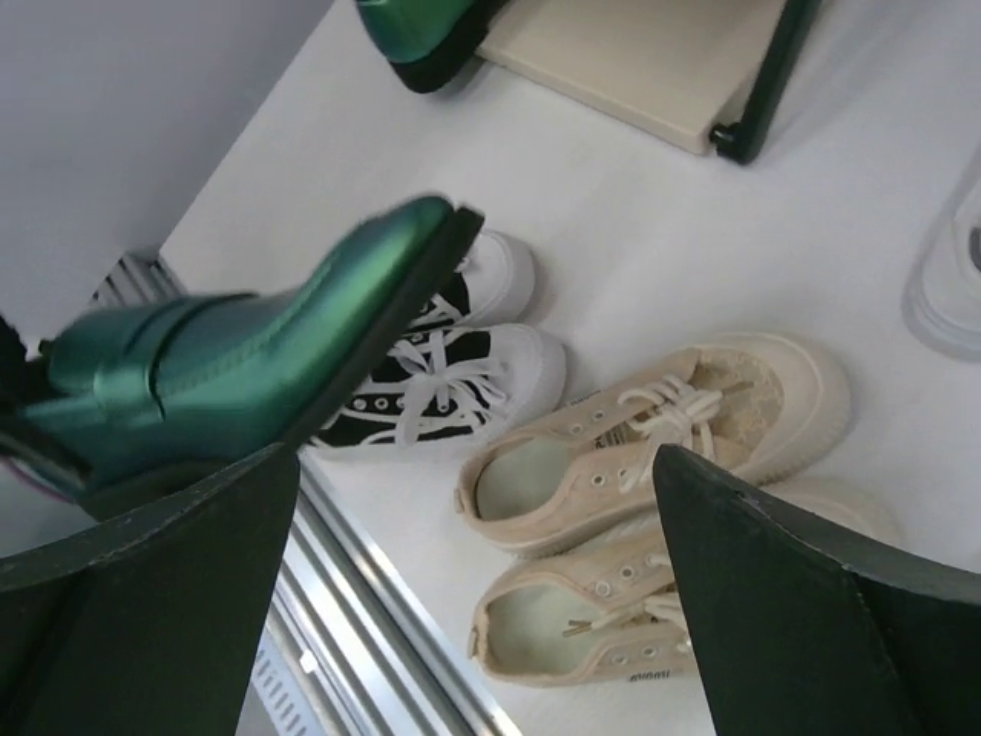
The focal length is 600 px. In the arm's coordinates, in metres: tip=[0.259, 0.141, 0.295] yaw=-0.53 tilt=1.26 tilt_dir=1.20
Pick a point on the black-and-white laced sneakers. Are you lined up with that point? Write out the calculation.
Black-and-white laced sneakers: at (437, 376)
Spot straight below the gripper: (673, 538)
Gap right in the picture ≈ -0.145 m
Gap up in the picture ≈ 0.115 m
Picture right, in the arm's axes = (cos(yaw), sin(yaw)) = (cos(-0.53), sin(-0.53)) = (0.863, -0.506)
Picture up, in the arm's axes = (-sin(yaw), cos(yaw)) = (0.506, 0.863)
Move = gap right × picture right + gap up × picture up = -0.145 × (0.863, -0.506) + 0.115 × (0.506, 0.863) = (-0.067, 0.173) m
Target = tip + move = (0.259, 0.141) + (-0.067, 0.173) = (0.192, 0.314) m
Length of the move = √((-0.067)² + 0.173²) = 0.186 m
Lined up (within 0.02 m)? 0.186 ≥ 0.02, so no
